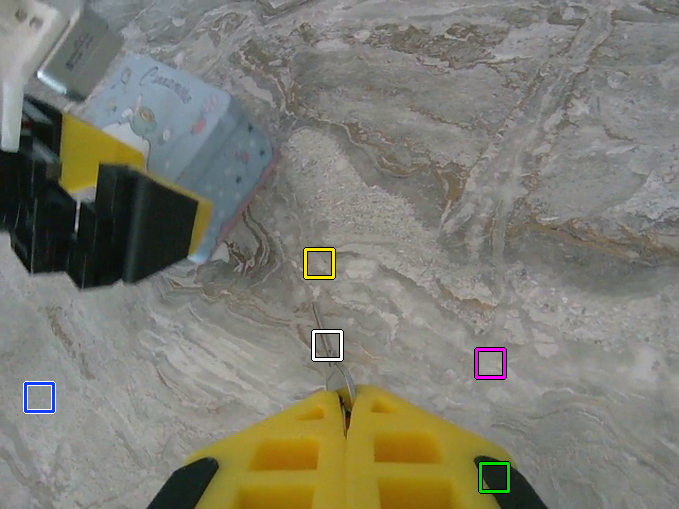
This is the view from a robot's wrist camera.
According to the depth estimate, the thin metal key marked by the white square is 0.28 m from the camera.
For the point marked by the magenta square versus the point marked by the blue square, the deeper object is the point marked by the blue square.
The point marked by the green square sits 0.06 m from the camera.
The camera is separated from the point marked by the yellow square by 0.31 m.
